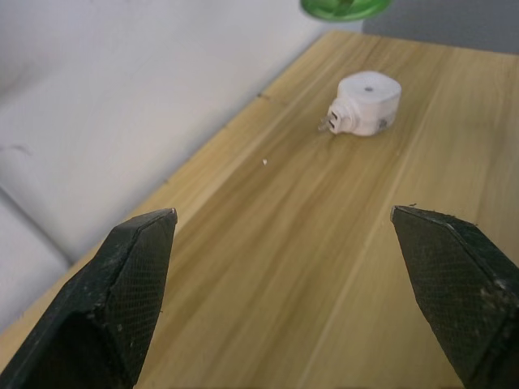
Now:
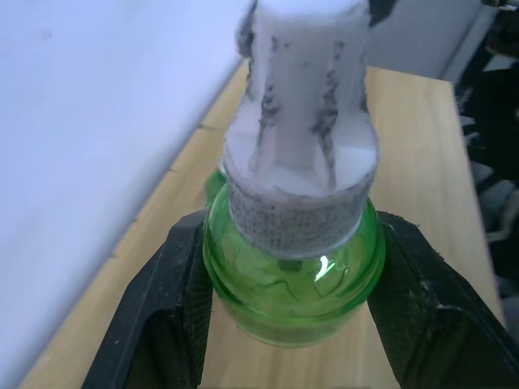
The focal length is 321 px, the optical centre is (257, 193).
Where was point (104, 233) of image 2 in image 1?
[162, 169]
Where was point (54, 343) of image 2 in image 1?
hidden
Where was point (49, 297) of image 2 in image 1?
[112, 206]
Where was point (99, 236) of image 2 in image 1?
[158, 170]
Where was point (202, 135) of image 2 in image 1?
[259, 103]
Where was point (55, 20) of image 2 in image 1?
out of view
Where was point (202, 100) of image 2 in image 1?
[267, 75]
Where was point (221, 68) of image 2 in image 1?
[291, 48]
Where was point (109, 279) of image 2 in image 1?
[157, 200]
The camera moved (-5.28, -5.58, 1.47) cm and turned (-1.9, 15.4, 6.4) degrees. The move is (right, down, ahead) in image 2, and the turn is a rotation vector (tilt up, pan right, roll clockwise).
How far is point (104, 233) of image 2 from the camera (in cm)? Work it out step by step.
Match in image 1: (162, 169)
Lens distortion: small
Without the rotation = (162, 169) rotated by (1.9, -15.4, -6.4) degrees = (54, 172)
Disparity in y = 172 − 233 = -61 px
Pixels from centre = 172 − 193 = -21 px
Depth = (focal length × move down − pixels from centre × move ahead) / disparity = (321 × (-5.58) − (-21) × 1.47) / (-61) = (-1791.18 − (-30.87)) / (-61) = -1760.31 / (-61) = 28.9 cm
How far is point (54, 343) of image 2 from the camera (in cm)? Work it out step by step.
Match in image 1: hidden, so can't triangulate
Estimated depth ≈ 21.9 cm
